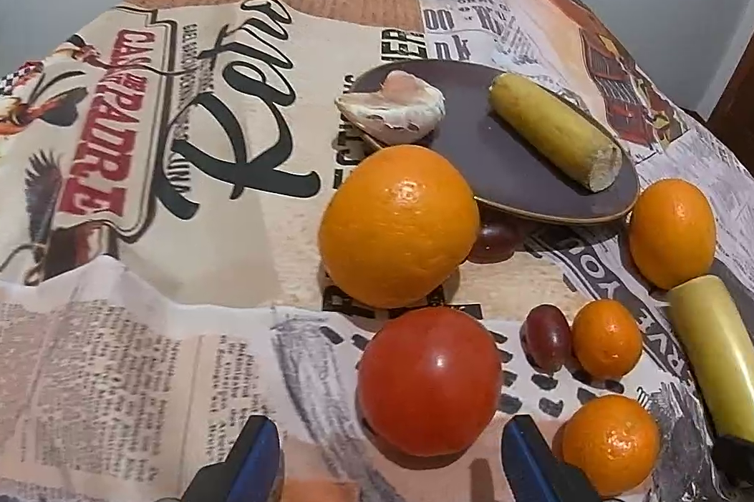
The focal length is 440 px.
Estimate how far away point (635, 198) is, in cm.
22.9
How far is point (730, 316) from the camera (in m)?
0.17
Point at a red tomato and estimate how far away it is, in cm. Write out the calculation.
Location: (429, 387)
Edges: (429, 307), (429, 456)
Size in the image = 456 - 307 = 149 px
Real size ≈ 4.6 cm
Depth = focal length * real size / size in the image = 440 * 4.6 / 149 = 13.6 cm
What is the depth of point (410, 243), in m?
0.15
